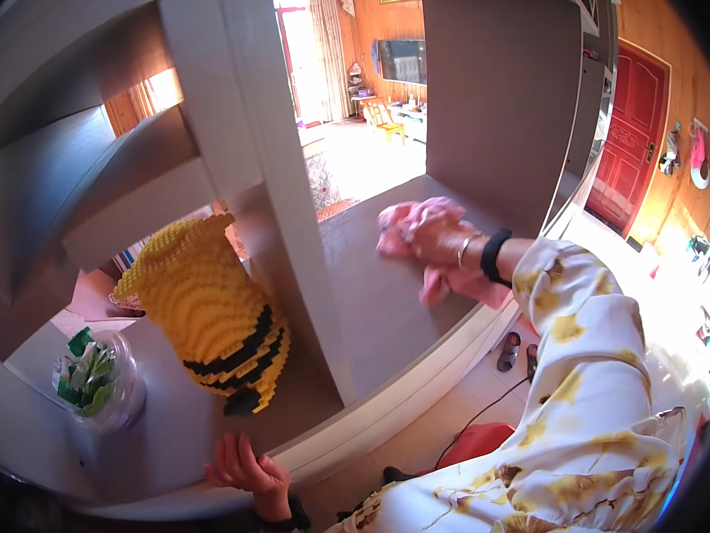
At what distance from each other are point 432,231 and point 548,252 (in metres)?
0.201

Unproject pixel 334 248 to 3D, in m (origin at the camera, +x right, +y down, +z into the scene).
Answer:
(-0.039, -0.034, 0.520)

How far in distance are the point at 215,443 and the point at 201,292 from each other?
0.713ft

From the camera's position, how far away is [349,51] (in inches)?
149.46

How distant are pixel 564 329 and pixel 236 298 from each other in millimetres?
319

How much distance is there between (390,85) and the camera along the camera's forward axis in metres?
3.713

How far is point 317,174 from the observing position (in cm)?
208.7

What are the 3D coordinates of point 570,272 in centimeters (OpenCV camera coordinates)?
(22.6, 0.9, 21.9)

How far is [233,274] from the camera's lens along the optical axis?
0.257 metres

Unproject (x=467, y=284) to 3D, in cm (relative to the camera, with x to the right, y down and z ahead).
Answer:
(18.1, 3.0, 41.4)

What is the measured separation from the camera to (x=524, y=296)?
28.7 centimetres

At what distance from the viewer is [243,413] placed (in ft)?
0.850

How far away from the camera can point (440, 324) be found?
0.385 m

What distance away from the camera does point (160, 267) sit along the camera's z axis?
20.8cm

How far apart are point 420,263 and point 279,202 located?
1.296 feet

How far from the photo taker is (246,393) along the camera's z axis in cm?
26.3
